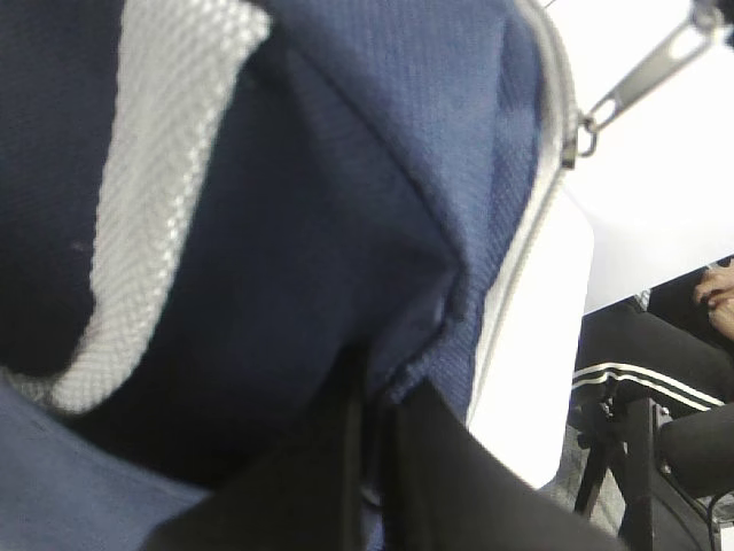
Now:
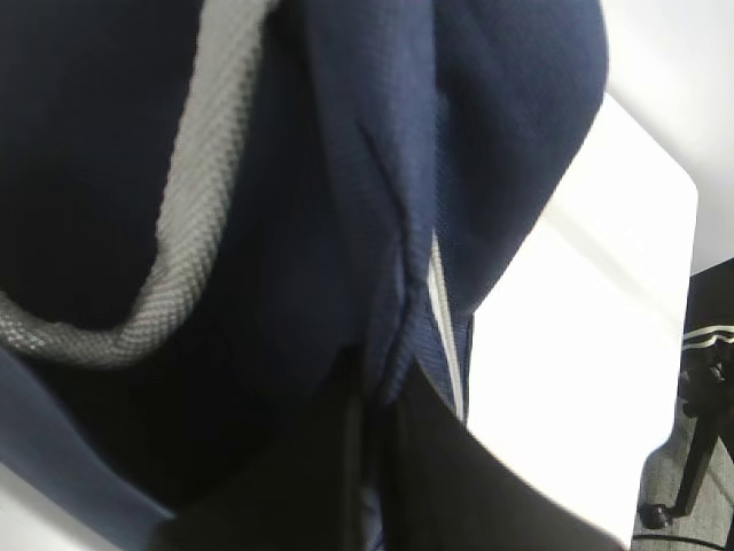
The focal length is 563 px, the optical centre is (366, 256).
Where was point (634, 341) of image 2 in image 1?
[530, 377]
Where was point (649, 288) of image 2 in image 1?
[546, 327]
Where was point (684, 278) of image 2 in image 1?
[577, 318]
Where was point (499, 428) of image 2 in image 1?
hidden
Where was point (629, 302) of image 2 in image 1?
[527, 339]
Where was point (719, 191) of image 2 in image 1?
[612, 238]
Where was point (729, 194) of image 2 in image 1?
[621, 242]
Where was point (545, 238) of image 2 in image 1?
hidden
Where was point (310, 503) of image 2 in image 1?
on the gripper
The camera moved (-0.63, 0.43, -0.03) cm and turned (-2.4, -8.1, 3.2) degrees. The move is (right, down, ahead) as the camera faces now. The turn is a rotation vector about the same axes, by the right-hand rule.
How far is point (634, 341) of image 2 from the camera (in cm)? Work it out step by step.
Same point in image 1: (530, 377)
Lens distortion: small
Corrected for the turn = (530, 377) rotated by (2.4, 8.1, -3.2) degrees = (625, 346)
Disparity in x = 625 - 634 = -9 px, too small to triangulate
Depth by eye ≈ 45.5 cm
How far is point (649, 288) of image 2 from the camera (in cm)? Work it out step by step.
Same point in image 1: (546, 327)
Lens distortion: small
Corrected for the turn = (546, 327) rotated by (2.4, 8.1, -3.2) degrees = (641, 294)
Disparity in x = 641 - 649 = -8 px, too small to triangulate
Depth by eye ≈ 49.3 cm
